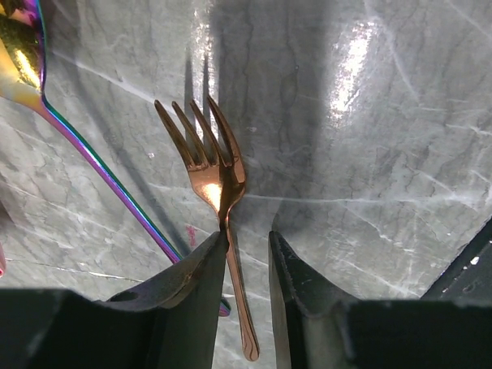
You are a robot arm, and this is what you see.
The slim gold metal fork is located 3.5 cm from the end effector's fingertips.
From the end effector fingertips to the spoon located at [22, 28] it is 10.9 cm.
